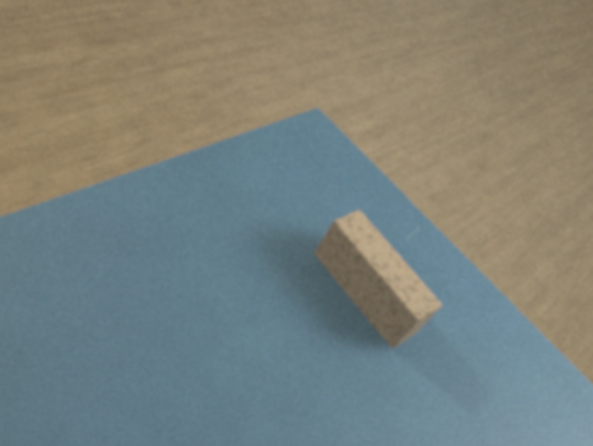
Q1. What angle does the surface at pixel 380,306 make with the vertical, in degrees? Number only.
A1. 0

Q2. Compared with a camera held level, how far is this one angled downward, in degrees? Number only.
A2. 46

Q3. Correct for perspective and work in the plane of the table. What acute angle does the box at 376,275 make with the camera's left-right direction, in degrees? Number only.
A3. 51

